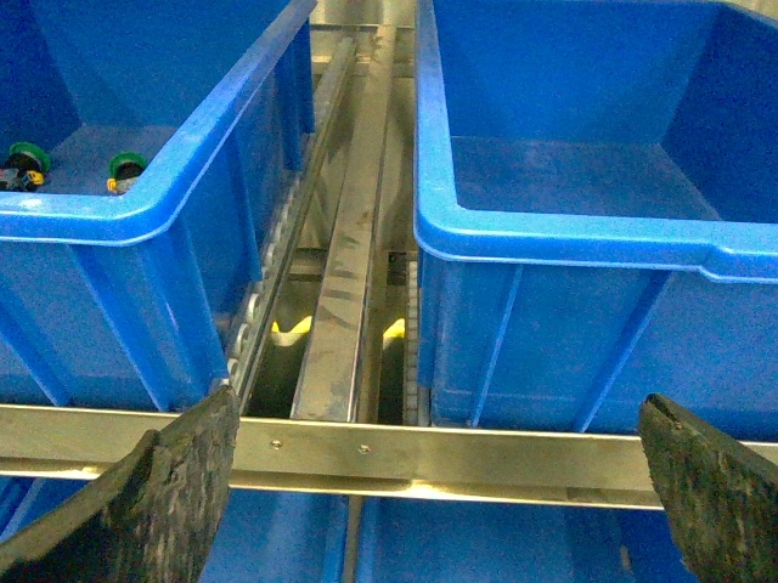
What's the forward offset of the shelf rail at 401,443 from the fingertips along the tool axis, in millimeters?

132

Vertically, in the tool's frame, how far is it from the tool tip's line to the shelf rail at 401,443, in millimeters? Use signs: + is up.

-154

